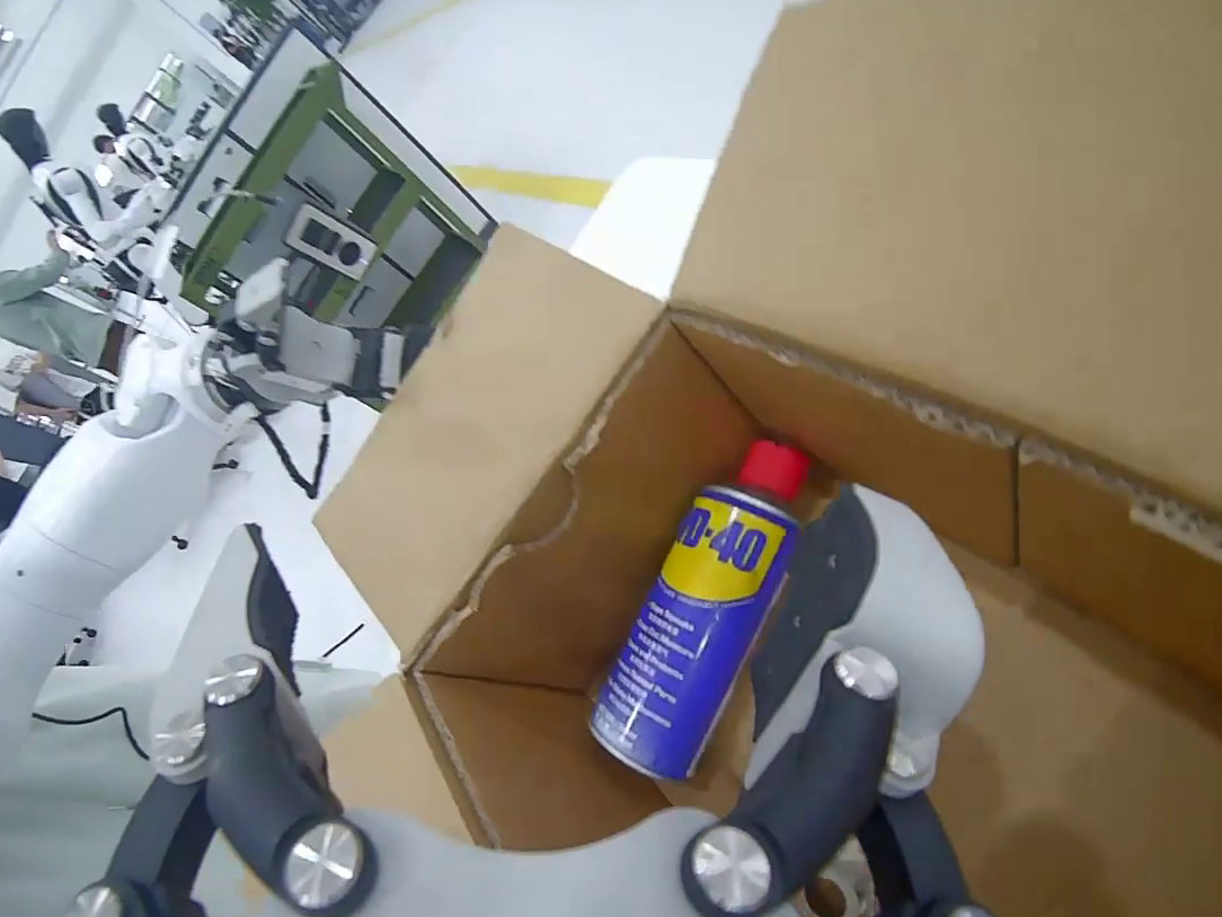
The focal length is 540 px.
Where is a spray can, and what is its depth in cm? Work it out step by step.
Position in the image: (666, 689)
Endpoints: (630, 766), (782, 444)
Size in the image = √((782 − 630)² + (766 − 444)²) = 356 px
Actual size ≈ 19.0 cm
Depth = focal length × actual size / size in the image = 540 × 19.0 / 356 = 28.8 cm
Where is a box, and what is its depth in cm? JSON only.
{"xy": [988, 258], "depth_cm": 14.3}
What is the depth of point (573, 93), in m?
1.986
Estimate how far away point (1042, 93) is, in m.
0.130
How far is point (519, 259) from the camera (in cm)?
29.6
